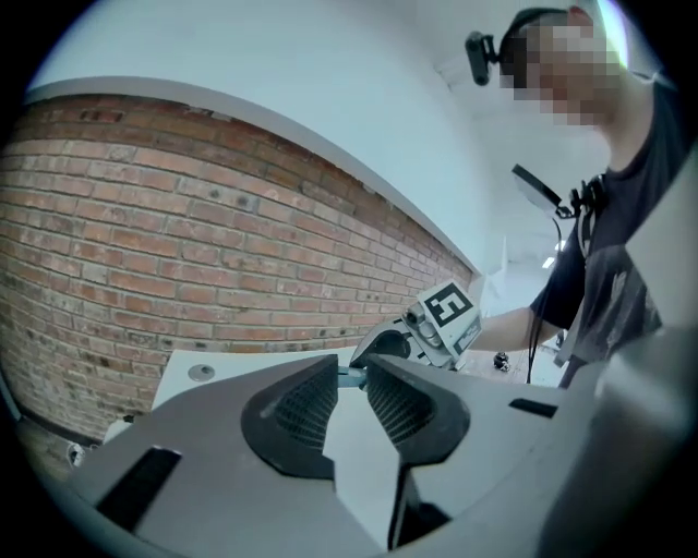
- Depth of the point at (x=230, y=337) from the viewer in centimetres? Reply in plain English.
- Approximately 44.2 centimetres.
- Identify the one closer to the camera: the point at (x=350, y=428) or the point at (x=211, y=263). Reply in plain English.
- The point at (x=350, y=428).
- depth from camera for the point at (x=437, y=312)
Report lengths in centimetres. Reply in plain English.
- About 19.6 centimetres from the camera.
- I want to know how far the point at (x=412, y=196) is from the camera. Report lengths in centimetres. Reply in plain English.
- 64.4 centimetres or so.
